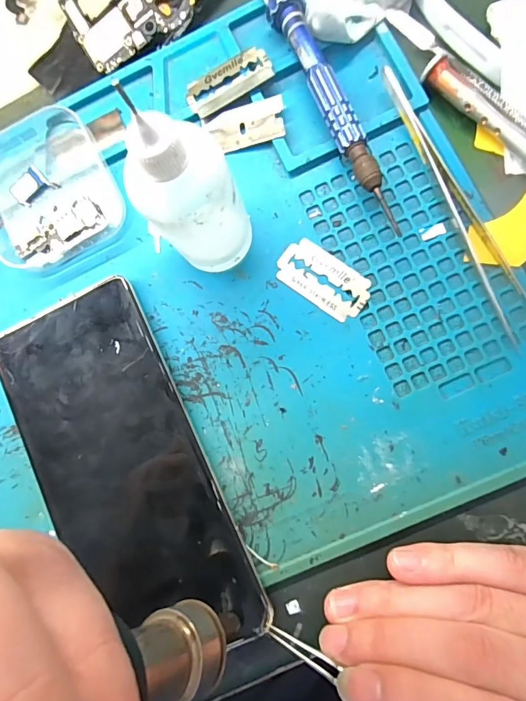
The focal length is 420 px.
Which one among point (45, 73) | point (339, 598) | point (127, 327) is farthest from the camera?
point (45, 73)

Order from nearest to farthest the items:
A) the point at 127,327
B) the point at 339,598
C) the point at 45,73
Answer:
the point at 339,598
the point at 127,327
the point at 45,73

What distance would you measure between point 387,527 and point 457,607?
3.4 centimetres

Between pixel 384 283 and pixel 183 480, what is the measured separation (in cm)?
12.1

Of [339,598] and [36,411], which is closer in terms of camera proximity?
[339,598]

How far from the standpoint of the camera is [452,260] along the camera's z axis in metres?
0.180

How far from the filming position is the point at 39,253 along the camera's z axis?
0.200 meters

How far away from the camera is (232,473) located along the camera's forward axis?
0.596 ft

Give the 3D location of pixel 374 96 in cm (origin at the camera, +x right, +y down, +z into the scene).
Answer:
(5.2, -11.9, 19.4)

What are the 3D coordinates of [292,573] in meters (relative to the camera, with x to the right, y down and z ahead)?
(0.012, 0.093, 0.173)

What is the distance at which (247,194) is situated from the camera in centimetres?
19.5

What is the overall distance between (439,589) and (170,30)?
274 mm

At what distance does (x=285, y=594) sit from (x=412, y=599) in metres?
0.052

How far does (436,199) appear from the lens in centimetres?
18.4

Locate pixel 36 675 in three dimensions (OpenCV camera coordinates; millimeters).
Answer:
(-37, 52, 67)

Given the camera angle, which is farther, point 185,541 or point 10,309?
point 10,309

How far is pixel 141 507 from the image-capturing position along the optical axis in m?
0.177

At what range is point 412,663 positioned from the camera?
5.32 inches

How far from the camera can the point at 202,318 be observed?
0.191 metres

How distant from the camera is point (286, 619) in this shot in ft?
0.567

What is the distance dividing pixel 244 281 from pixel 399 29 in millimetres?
135

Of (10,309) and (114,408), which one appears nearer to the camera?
(114,408)

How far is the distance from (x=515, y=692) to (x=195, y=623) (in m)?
0.099
